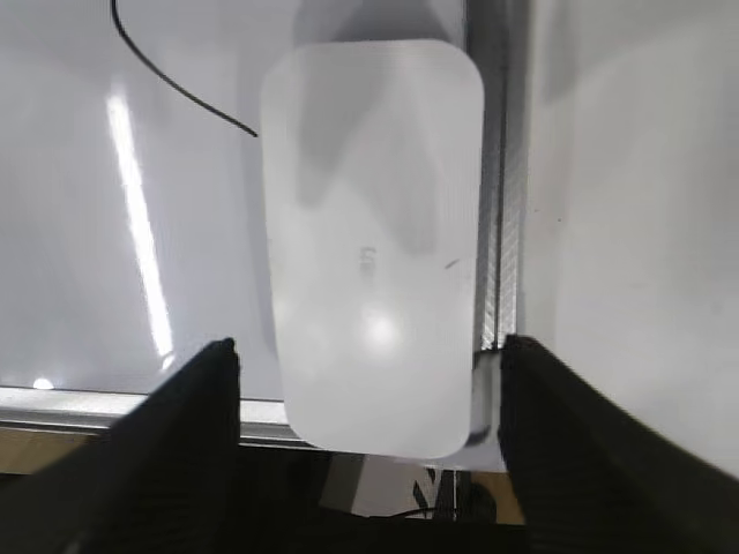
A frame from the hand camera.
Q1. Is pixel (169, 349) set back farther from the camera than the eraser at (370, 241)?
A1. Yes.

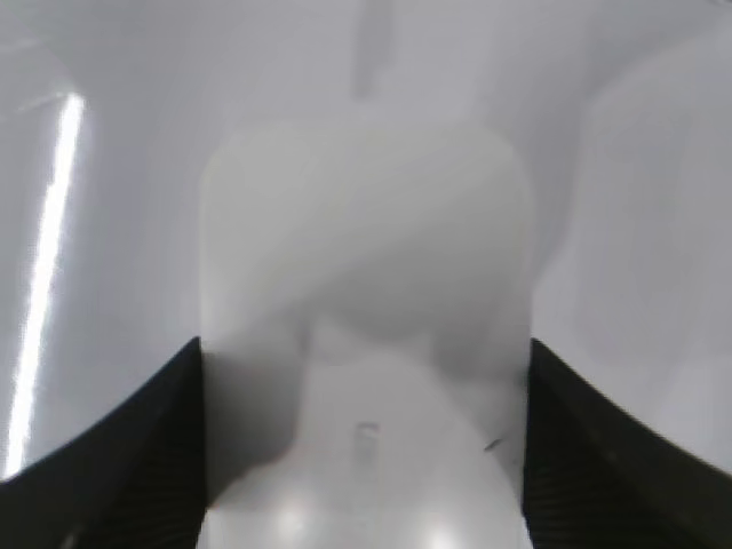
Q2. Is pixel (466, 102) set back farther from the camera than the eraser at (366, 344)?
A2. Yes.

